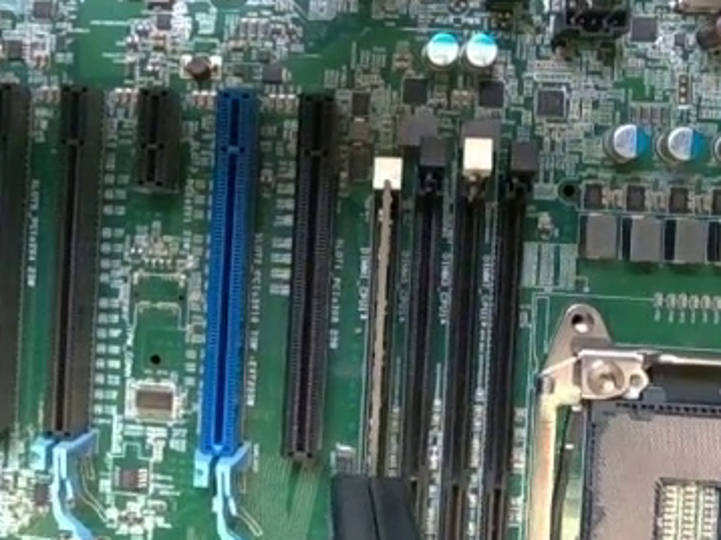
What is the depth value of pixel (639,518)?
0.204 m
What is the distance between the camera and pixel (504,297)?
0.201 m
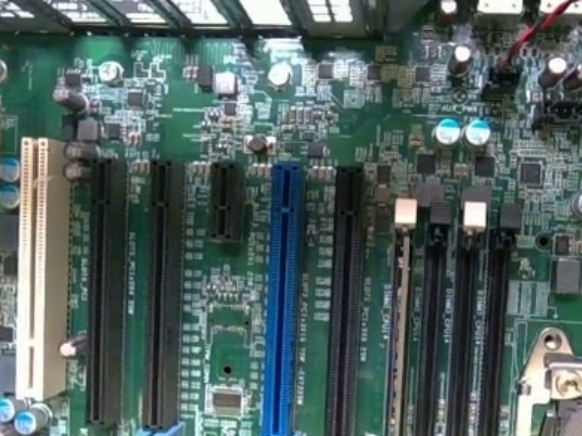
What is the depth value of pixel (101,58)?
0.212 m
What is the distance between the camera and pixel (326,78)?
0.197 m
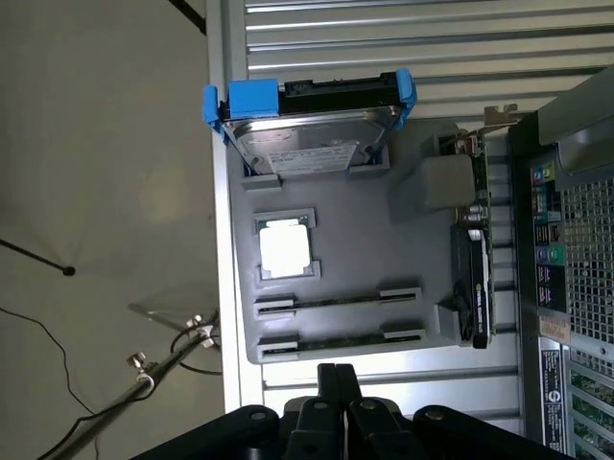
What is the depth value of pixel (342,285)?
0.345 m
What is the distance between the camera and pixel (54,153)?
1.247 m
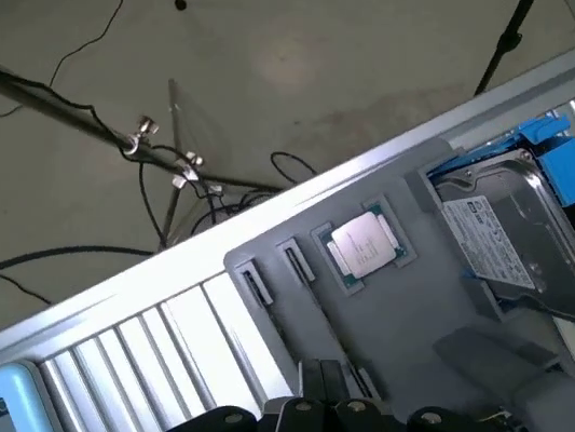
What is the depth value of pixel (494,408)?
0.305 m
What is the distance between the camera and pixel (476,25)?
1.250 m
